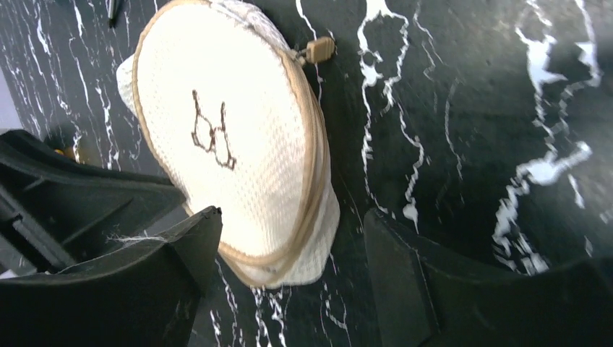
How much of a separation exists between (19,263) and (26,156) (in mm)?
64

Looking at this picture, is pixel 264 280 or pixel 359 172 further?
pixel 264 280

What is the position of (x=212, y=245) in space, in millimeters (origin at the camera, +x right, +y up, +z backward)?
(-41, -30, -135)

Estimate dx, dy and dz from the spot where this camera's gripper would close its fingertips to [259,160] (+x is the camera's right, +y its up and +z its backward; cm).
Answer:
(-1.7, 2.6, -1.7)

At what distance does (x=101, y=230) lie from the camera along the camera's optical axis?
0.686 ft

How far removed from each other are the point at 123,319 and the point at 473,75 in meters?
0.139

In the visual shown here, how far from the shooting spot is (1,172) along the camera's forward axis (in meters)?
0.179

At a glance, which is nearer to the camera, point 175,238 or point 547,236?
point 175,238

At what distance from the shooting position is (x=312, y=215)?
163 millimetres

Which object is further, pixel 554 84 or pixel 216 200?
pixel 216 200

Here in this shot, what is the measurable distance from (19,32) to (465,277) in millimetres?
613

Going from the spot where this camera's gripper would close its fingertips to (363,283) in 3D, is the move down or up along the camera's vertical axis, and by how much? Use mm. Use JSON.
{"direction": "down", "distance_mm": 45}

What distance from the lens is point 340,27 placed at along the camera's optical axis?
150 millimetres

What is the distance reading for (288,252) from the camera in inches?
6.86

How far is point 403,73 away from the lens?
13.9cm

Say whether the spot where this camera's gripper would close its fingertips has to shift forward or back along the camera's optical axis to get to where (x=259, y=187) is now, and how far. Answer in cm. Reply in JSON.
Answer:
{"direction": "forward", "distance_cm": 2.3}

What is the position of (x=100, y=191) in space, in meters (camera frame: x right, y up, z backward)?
(-0.136, -0.010, -0.204)

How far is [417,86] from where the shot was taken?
13.6cm

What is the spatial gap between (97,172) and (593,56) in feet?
0.919

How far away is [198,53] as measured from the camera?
17.2cm

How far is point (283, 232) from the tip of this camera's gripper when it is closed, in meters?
0.026

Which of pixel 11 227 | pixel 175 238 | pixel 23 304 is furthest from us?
pixel 11 227

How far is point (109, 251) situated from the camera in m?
0.214

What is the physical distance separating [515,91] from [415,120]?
39mm

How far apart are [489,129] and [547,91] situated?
0.073 feet

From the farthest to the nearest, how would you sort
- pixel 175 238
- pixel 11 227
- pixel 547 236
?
pixel 11 227
pixel 547 236
pixel 175 238

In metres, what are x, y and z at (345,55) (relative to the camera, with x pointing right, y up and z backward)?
(0.019, 0.059, -0.153)
